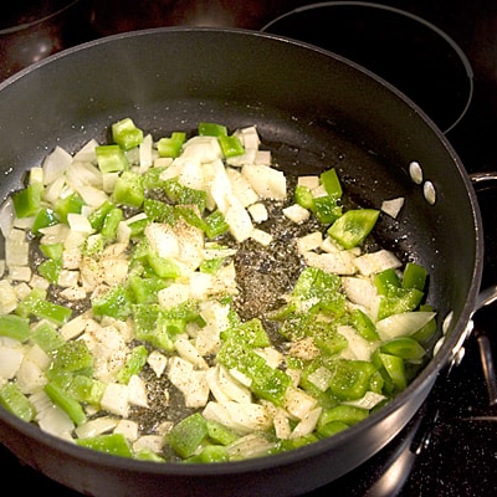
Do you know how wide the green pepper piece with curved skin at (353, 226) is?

19 mm

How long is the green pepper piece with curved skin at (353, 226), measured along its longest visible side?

30 mm

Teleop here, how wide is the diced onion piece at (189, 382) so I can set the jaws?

16 mm

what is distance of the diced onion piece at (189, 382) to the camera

634 mm

